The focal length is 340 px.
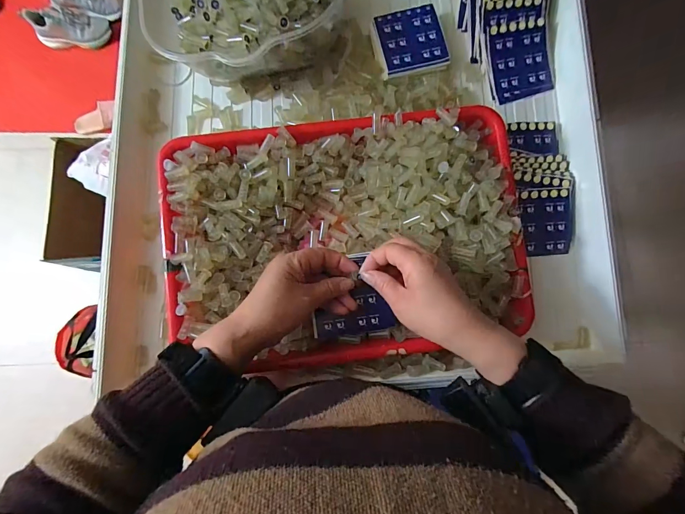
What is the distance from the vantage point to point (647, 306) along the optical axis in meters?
1.551

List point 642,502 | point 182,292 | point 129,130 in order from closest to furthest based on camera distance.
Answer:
point 642,502, point 182,292, point 129,130

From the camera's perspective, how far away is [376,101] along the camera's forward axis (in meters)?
0.408

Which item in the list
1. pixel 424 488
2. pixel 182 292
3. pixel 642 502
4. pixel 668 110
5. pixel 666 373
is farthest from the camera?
pixel 666 373

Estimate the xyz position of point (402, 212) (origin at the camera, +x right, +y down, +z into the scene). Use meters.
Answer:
(0.067, -0.050, 0.385)

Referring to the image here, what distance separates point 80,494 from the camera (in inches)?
9.18

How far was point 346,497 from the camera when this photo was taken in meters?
0.171

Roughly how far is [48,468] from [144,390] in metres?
0.070

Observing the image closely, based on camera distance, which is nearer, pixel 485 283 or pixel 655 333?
pixel 485 283

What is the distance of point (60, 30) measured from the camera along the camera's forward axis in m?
1.311

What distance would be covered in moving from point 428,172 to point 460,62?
0.591 feet

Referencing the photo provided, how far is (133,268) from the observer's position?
1.351ft

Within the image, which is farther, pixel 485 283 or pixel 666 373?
pixel 666 373

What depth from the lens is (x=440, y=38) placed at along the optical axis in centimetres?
43.0

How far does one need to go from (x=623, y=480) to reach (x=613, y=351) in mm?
189

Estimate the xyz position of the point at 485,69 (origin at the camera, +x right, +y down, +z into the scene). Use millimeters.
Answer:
(182, -238, 439)

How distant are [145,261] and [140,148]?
0.143 m

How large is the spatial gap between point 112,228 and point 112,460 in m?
0.252

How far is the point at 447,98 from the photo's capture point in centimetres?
42.3

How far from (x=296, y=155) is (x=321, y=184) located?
1.65 inches

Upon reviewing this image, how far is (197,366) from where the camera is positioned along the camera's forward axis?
0.287 metres

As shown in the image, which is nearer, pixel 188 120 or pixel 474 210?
pixel 474 210

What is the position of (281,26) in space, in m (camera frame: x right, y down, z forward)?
(-0.065, -0.243, 0.363)
